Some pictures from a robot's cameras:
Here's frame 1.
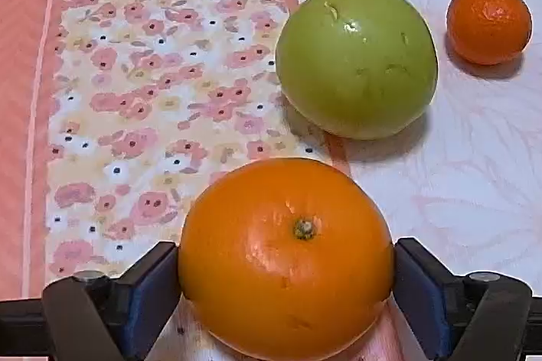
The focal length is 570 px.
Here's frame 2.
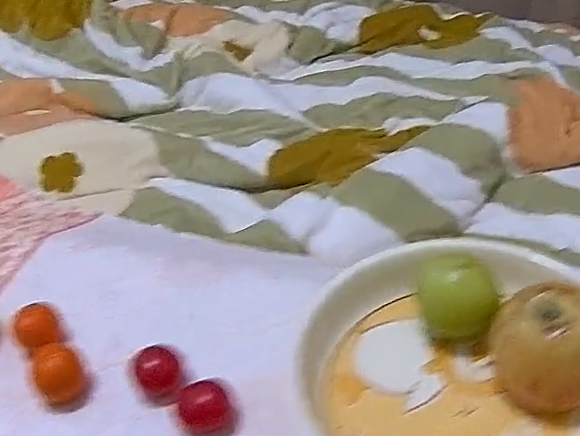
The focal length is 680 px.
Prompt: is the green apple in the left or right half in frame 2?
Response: right

